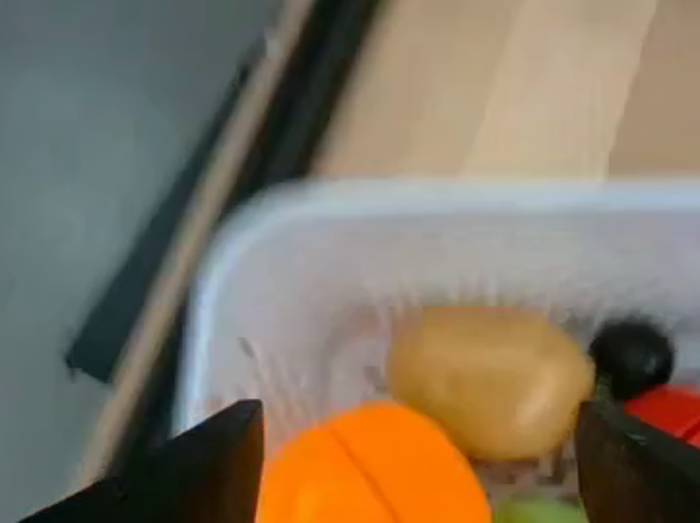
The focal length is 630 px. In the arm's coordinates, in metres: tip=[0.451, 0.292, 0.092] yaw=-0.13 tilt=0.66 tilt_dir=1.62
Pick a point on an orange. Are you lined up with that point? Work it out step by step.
Orange: at (371, 506)
Spot straight below the gripper: (430, 441)
Error right in the image ≈ -0.011 m
Error up in the image ≈ -0.013 m
Image right, in the arm's axes = (cos(yaw), sin(yaw)) = (cos(-0.13), sin(-0.13)) = (0.992, -0.130)
Image up, in the arm's axes = (-sin(yaw), cos(yaw)) = (0.130, 0.992)
Move = error right × image right + error up × image up = -0.011 × (0.992, -0.130) + (-0.013) × (0.130, 0.992) = (-0.013, -0.011) m
New position = tip + move = (0.451, 0.292) + (-0.013, -0.011) = (0.438, 0.281) m
Length of the move = √((-0.013)² + (-0.011)²) = 0.017 m
Lined up (within 0.02 m)? 0.017 < 0.02, so yes
